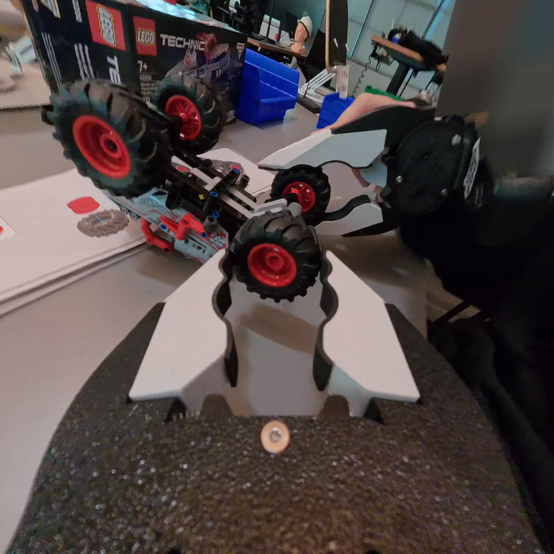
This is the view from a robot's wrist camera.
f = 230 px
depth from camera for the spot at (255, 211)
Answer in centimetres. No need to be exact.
20 cm
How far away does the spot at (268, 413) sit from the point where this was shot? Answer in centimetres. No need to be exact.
15 cm
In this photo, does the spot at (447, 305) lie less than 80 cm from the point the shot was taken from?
nope
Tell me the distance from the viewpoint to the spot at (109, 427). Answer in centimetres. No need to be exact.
5 cm
